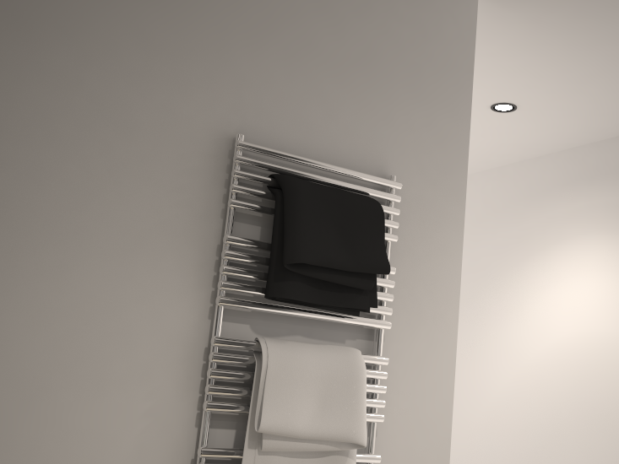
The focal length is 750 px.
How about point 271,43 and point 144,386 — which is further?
point 271,43

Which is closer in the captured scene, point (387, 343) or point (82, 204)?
point (82, 204)

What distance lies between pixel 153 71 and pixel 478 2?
1.11 meters

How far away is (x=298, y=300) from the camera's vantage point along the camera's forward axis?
1.71 metres

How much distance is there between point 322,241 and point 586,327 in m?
1.99

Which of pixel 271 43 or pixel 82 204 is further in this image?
pixel 271 43

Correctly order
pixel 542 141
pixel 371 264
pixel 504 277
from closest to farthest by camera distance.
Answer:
1. pixel 371 264
2. pixel 542 141
3. pixel 504 277

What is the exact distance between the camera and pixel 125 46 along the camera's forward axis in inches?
64.6

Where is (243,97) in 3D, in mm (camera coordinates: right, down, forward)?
(-156, -319, 1777)

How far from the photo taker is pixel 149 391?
1.58 m

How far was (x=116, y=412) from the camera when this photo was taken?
5.06ft

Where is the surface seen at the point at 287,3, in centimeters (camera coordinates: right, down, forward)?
(-5, -57, 187)

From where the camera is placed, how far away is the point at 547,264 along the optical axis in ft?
11.5

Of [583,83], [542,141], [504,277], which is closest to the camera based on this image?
[583,83]

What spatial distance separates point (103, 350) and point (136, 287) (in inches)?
5.8

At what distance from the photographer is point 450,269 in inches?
80.6

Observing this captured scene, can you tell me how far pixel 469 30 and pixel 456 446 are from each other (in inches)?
92.3

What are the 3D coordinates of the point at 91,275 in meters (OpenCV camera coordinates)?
(-0.45, 0.09, 1.55)

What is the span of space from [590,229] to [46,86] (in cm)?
254

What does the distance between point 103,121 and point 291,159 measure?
44cm

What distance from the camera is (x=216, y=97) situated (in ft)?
5.71

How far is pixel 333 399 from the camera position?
1.70 m

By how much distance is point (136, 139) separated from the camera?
1630mm
